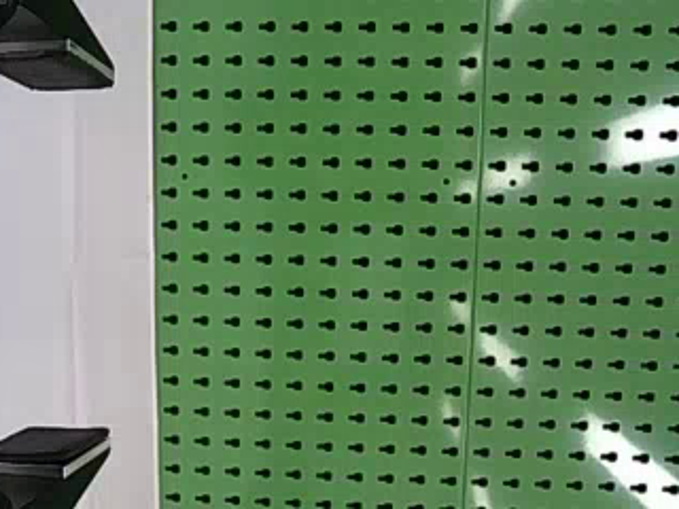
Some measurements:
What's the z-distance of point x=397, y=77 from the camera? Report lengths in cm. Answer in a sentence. Measured from the camera, point x=397, y=77 is 68.6 cm away.
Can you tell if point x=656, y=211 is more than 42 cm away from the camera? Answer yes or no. yes
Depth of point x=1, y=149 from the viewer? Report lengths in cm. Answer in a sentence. Point x=1, y=149 appears at a camera distance of 40.0 cm.
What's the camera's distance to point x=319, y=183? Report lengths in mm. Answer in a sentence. Point x=319, y=183 is at a depth of 701 mm.
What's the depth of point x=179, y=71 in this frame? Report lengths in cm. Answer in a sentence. The camera is separated from point x=179, y=71 by 69.5 cm.
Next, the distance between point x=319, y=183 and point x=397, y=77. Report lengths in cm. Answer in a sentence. The real-world distance between point x=319, y=183 and point x=397, y=77 is approximately 19.6 cm.
